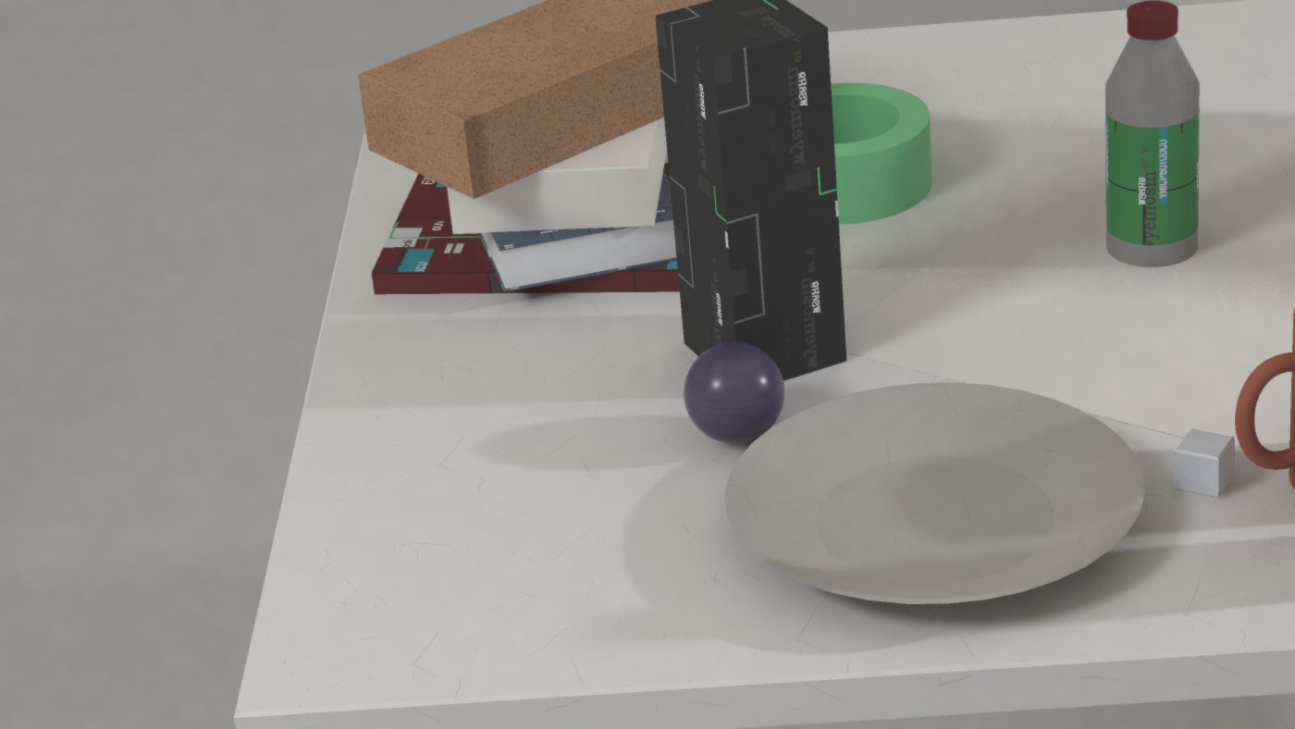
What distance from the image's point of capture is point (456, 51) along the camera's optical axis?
70.40 inches

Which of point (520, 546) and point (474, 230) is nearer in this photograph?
point (520, 546)

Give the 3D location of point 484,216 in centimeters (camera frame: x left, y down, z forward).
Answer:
(10.0, -9.1, 176.7)

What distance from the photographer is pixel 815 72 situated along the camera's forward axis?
62.65 inches

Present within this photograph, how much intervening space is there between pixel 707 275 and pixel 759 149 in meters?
0.094

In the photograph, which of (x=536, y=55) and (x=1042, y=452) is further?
(x=536, y=55)

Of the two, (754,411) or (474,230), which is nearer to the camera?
(754,411)

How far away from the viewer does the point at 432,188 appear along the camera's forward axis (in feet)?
6.249

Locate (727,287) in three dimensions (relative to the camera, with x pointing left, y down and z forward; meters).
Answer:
(-0.045, -0.044, 1.632)

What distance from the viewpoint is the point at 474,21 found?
438.0cm

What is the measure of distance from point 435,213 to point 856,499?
0.445m

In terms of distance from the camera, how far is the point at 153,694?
289.0 cm

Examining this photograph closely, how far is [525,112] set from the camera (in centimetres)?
172.5

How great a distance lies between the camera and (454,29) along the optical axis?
14.306 ft

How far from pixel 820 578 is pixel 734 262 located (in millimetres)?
237

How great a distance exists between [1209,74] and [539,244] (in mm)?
530

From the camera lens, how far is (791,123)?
5.244ft
